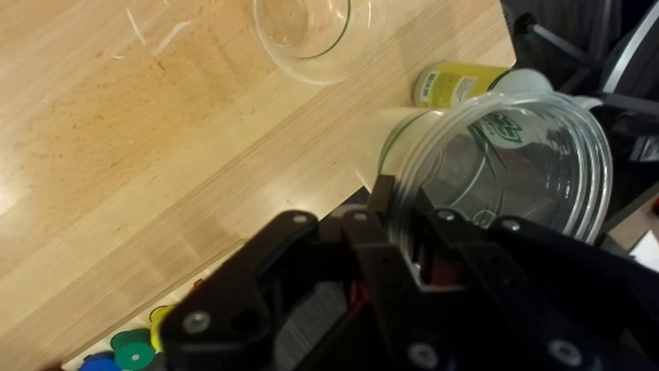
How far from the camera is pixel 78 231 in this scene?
34.8 cm

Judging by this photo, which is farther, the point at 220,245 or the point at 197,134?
the point at 220,245

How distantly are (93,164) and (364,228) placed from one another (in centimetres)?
30.9

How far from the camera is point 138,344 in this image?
380 mm

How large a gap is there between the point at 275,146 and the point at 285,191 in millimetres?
51

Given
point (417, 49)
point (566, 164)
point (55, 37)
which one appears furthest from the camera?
point (417, 49)

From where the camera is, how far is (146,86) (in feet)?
1.084

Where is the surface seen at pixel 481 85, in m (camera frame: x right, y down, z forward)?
(0.132, -0.088, 0.330)

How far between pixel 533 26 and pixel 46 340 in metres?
1.603

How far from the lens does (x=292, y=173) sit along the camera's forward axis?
40.3 cm

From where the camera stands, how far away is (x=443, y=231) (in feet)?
0.392

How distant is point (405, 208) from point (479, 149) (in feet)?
0.282

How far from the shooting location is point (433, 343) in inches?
2.69

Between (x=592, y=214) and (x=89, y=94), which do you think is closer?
(x=592, y=214)

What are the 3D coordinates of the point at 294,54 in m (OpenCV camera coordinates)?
(-0.034, -0.128, 0.366)

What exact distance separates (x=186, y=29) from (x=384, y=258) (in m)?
0.310

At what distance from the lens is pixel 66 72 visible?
12.09 inches

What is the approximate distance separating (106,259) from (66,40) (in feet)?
0.648

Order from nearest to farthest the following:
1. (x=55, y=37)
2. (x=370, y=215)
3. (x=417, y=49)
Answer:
(x=370, y=215) → (x=55, y=37) → (x=417, y=49)

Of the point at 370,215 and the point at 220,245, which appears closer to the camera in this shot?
the point at 370,215

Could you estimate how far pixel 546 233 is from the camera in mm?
117

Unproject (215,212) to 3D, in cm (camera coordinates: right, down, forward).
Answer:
(-11.7, 2.6, 38.6)

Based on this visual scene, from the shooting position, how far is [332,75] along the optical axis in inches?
15.13
